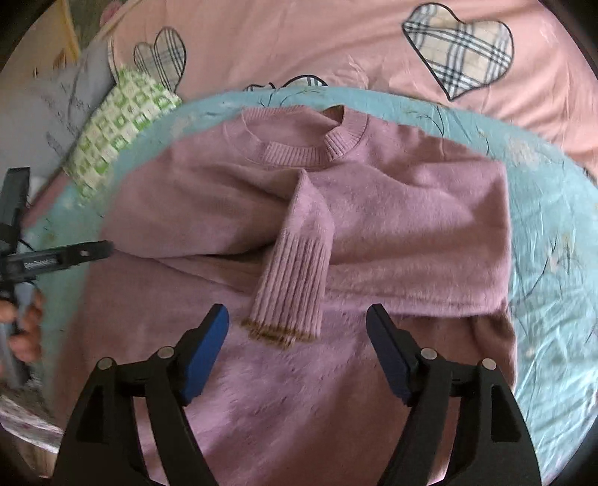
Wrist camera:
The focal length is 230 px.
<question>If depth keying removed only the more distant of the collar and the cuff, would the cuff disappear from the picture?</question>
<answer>no</answer>
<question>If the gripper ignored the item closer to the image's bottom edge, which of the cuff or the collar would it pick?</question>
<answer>the collar</answer>
